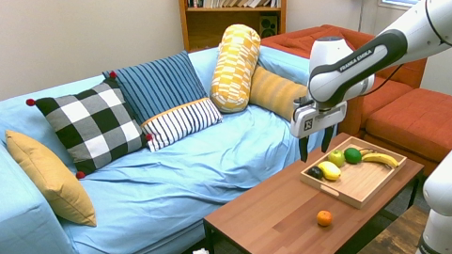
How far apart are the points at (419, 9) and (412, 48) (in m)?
0.07
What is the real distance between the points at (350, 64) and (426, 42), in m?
0.15
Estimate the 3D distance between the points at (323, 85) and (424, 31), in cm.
23.4
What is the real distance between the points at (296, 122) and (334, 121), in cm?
15.1
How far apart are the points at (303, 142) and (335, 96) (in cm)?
24.3
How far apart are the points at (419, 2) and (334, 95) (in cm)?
24.8
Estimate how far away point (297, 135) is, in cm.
102.0
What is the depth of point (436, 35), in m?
0.71
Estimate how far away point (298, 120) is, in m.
1.00
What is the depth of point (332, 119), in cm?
108.9
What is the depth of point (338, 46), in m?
0.92
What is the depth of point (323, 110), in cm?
103.0
